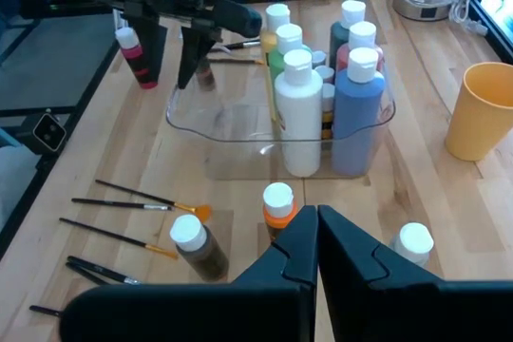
1. From the camera's view, which side of the white cap at (187, 232) faces away from the yellow bottle at (270, 42), left or right, so a sideways reach there won't hit the yellow bottle at (270, 42)? Answer in JSON.
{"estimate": "left"}
2. To move the orange cup onto the spot of the yellow bottle at (270, 42) by the shortest path, which way does it go in the image, left or right? Answer in JSON.
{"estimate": "left"}
3. If a depth cutoff kept only the closer of the orange cup and the white-capped small paint bottle at (411, 243), would the orange cup be kept? Answer in JSON.
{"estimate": "no"}
4. Claim one: the white cap at (187, 232) sits left of the orange cup. Claim two: the white cap at (187, 232) sits right of the orange cup. Which claim is false, the first claim or the second claim? Answer in JSON.
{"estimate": "the second claim"}
5. Standing equally far from each, which of the white cap at (187, 232) or the orange cup would call for the shorter focal length to fill the shot? Answer in JSON.
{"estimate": "the orange cup"}
6. If the lens is focused on the white-capped small paint bottle at (411, 243), should I tell the photographer to turn the focus nearer or farther to sharpen the orange cup? Answer in JSON.
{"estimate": "farther"}
